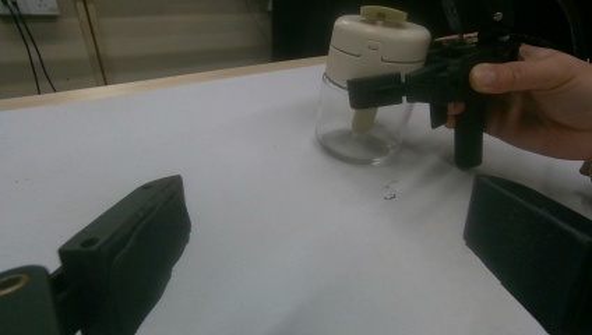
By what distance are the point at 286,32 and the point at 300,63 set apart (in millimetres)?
938

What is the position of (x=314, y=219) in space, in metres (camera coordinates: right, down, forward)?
(0.013, 0.037, 0.216)

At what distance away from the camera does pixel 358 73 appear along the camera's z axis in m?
0.23

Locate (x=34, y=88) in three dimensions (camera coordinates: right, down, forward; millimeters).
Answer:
(-945, -286, 1085)

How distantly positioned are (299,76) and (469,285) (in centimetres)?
38.4

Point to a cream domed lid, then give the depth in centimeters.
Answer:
(377, 42), 21.8 centimeters

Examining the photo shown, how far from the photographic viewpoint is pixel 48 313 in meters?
0.05

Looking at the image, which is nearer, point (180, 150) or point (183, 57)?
point (180, 150)

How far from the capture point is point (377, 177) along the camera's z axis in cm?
26.7

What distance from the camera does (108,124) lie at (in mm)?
295

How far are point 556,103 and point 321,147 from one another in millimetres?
184

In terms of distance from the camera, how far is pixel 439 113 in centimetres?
23.9

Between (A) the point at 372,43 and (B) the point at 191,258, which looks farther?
(A) the point at 372,43

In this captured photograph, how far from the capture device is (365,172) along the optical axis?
0.892 ft

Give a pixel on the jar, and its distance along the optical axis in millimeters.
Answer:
(363,129), 257 millimeters

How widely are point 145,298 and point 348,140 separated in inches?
8.74

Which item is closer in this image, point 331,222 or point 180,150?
point 331,222

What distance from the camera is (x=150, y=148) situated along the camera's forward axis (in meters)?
0.27

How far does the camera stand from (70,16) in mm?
1085
